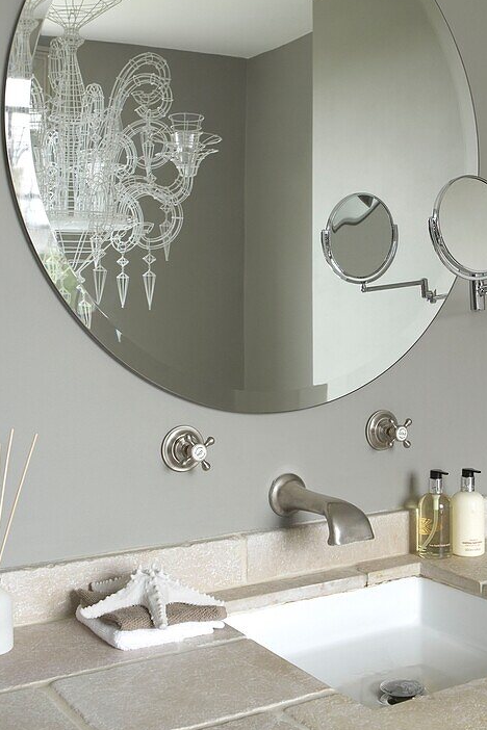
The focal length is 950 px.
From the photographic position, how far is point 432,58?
1896mm

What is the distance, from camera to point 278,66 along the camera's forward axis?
168cm

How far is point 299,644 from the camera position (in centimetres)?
169

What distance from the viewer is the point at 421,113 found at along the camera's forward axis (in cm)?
189

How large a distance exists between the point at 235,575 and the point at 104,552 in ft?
0.80

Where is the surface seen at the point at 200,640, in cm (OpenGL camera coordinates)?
(-6, -40, -144)

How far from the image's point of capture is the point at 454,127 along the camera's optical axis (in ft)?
6.36

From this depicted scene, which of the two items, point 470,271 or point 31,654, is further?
point 470,271

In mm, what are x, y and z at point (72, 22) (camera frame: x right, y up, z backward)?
(-272, 544, -1485)

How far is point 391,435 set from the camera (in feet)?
6.11

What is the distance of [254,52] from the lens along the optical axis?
1.65 meters

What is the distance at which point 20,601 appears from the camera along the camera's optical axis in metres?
1.49

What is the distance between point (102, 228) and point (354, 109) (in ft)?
1.87

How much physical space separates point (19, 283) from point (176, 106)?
1.31 ft

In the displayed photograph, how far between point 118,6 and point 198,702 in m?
1.06

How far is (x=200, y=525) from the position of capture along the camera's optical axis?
1.67 meters

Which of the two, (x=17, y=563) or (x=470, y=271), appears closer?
(x=17, y=563)

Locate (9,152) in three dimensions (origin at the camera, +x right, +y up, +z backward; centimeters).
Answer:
(-36, 33, -145)

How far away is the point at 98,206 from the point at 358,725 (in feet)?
2.82

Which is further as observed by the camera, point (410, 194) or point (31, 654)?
point (410, 194)

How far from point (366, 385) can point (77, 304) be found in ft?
2.00
